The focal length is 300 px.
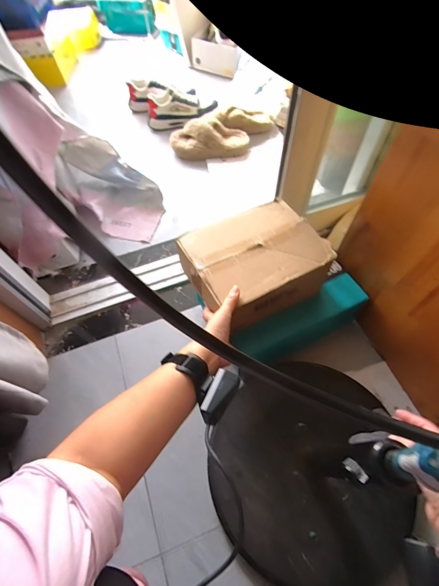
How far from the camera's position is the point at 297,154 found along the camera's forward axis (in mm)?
604

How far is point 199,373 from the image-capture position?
1.341 feet

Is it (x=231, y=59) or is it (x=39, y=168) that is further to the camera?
(x=231, y=59)

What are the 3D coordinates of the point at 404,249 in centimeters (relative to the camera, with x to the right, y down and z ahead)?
(32.4, -7.6, 52.6)

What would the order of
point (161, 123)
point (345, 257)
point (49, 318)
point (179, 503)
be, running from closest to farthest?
point (179, 503) → point (345, 257) → point (49, 318) → point (161, 123)

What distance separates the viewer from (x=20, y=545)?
0.198 meters

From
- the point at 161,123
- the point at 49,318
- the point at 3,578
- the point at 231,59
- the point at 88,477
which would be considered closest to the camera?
the point at 3,578

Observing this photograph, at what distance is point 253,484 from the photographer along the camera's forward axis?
0.547 meters

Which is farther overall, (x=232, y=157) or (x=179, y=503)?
(x=232, y=157)

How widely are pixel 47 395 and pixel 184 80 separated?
1425 millimetres

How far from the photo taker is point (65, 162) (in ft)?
3.100

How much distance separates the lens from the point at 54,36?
4.440ft

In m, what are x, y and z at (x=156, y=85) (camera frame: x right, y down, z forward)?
(-0.257, -0.839, 1.216)

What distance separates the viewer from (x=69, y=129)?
0.906 metres

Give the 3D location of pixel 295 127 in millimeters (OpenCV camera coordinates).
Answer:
(139, -304, 552)

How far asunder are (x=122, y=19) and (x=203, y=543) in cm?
236.5

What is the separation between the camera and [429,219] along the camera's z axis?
0.458 m

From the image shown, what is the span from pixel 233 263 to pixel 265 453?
364 millimetres

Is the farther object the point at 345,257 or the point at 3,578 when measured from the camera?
the point at 345,257

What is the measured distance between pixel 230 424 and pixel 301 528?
20.0 cm

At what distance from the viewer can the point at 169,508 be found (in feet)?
1.854

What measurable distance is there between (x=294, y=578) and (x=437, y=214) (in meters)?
0.610

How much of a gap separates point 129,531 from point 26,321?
515mm
